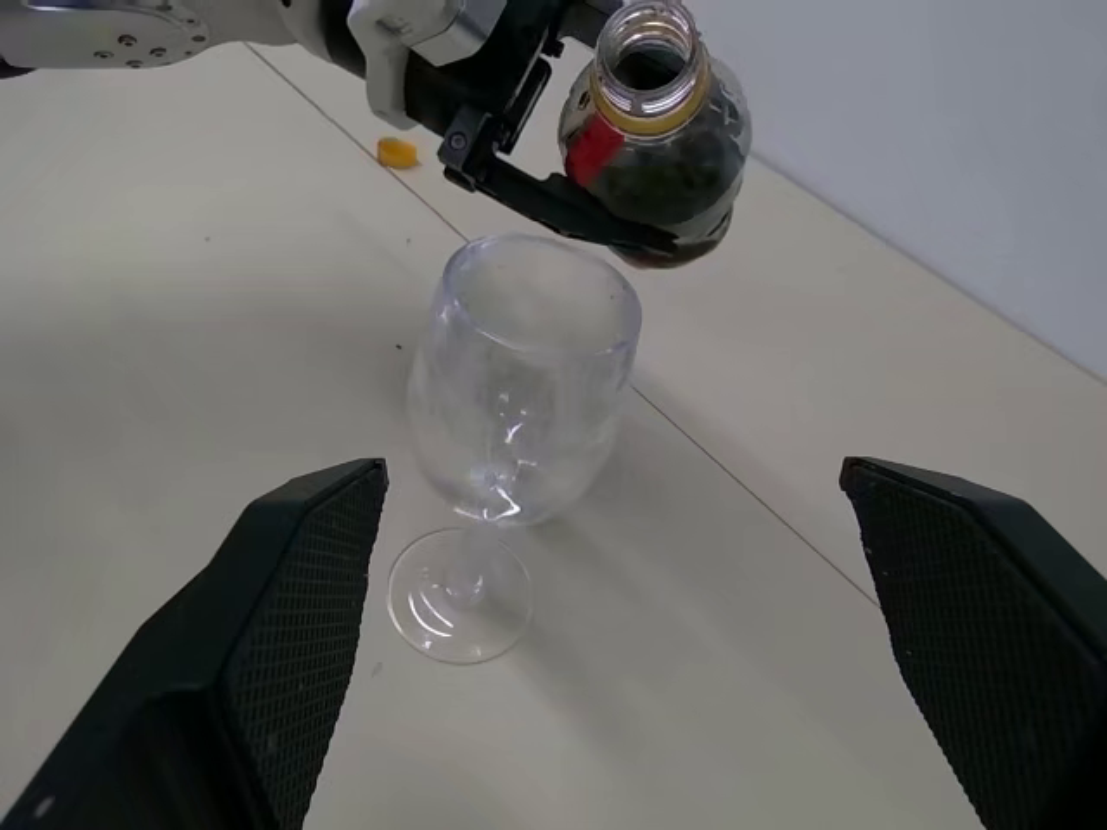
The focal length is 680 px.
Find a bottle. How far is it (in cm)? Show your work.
Location: (654, 134)
Edge pixels: (580, 184), (737, 84)
Apparent size = √((737 − 580)² + (184 − 84)²) = 186 px
Real size ≈ 5.9 cm
Distance from the camera = focal length × real size / apparent size = 680 × 5.9 / 186 = 21.6 cm
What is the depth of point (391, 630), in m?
0.29
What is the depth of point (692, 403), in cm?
43.9
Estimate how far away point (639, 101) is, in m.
0.20
